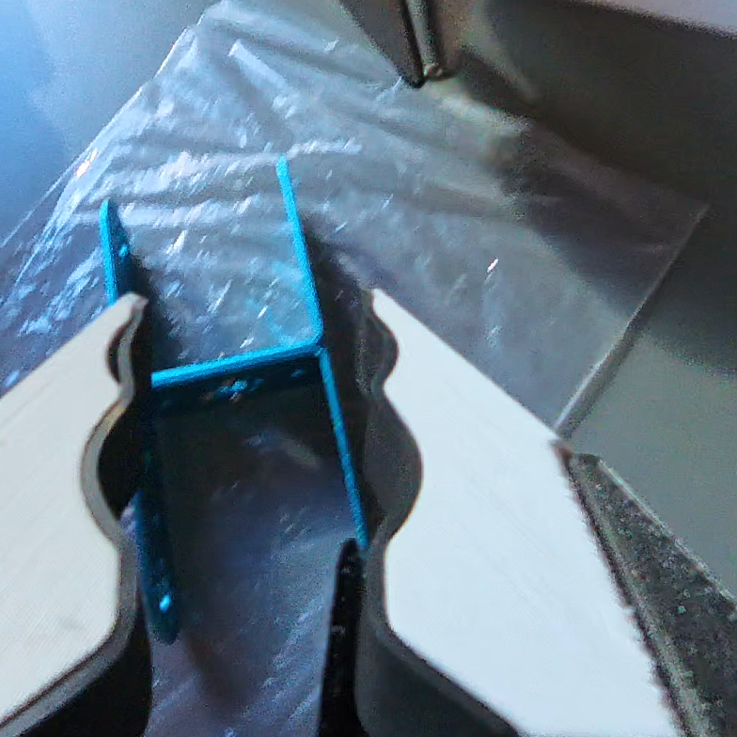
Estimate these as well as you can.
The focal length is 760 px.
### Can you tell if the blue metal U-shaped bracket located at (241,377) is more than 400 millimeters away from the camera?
no

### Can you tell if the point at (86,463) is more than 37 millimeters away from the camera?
yes

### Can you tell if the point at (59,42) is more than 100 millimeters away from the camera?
yes

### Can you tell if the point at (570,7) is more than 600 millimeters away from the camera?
no

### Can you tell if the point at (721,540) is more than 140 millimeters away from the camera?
yes

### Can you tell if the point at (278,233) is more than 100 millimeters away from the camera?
yes

